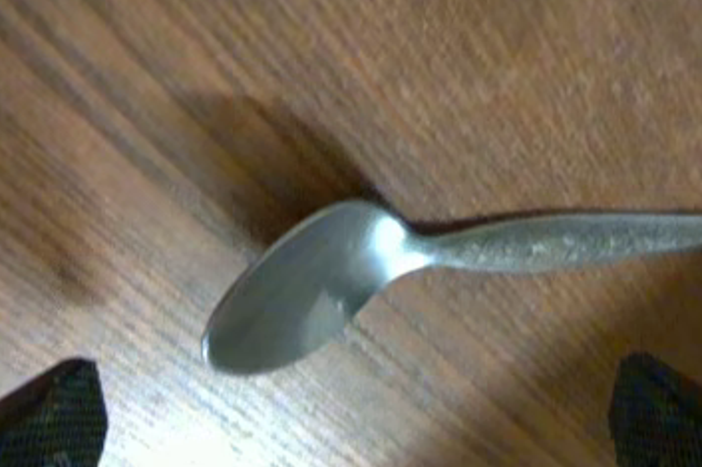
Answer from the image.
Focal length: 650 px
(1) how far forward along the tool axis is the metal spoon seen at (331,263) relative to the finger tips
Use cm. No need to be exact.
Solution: 2 centimeters
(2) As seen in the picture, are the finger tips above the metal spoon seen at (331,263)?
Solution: no
